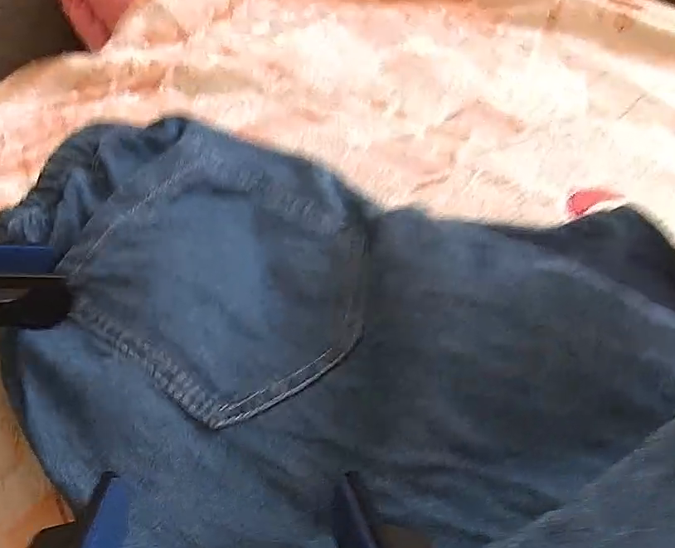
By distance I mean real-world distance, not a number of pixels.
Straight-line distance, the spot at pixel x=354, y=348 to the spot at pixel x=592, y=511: 3.5 in.
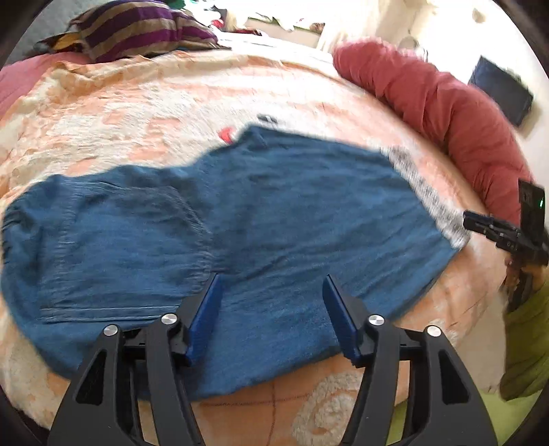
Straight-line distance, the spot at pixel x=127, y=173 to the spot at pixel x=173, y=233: 2.9 in.
